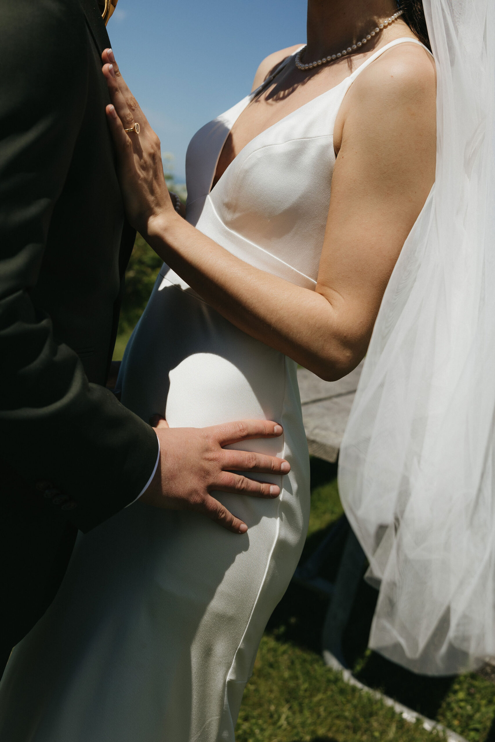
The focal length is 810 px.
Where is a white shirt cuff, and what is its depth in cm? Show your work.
Location: (150, 478)
Endpoints: (128, 507), (159, 438)
Apparent size = √((159 - 128)² + (507 - 438)²) = 76 px
Real size ≈ 7.8 cm
Distance = focal length · real size / apparent size = 810 · 7.8 / 76 = 83.1 cm
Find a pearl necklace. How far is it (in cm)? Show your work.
Location: (348, 49)
Endpoints: (297, 68), (403, 12)
Apparent size = √((403 - 297)² + (68 - 12)²) = 120 px
Real size ≈ 15.1 cm
Distance = focal length · real size / apparent size = 810 · 15.1 / 120 = 101.9 cm
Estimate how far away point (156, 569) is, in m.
0.91
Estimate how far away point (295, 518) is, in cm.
100.0
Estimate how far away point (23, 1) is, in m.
0.69
